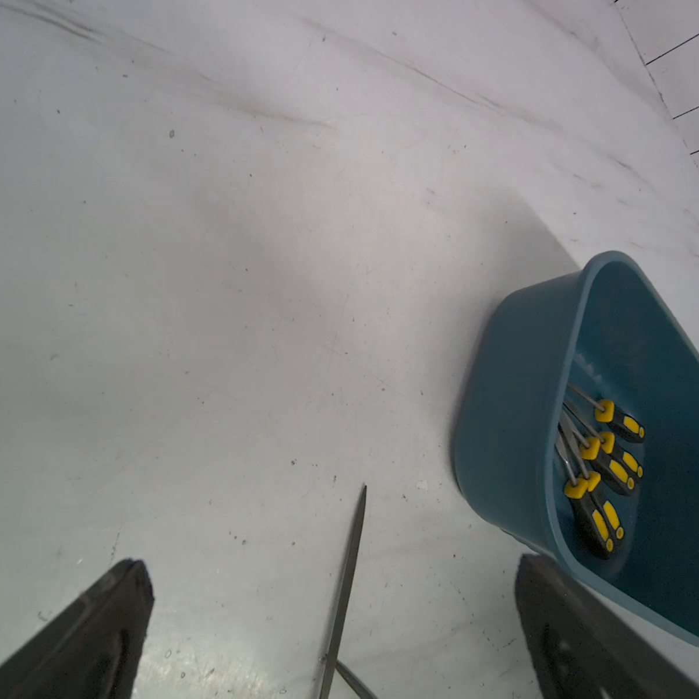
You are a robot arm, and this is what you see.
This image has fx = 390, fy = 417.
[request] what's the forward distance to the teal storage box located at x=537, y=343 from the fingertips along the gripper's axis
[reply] 12.4 centimetres
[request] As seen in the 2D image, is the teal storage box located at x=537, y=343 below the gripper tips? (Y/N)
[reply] N
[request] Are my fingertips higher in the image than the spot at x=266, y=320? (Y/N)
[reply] N
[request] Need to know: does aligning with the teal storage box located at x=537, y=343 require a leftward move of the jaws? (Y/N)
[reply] N
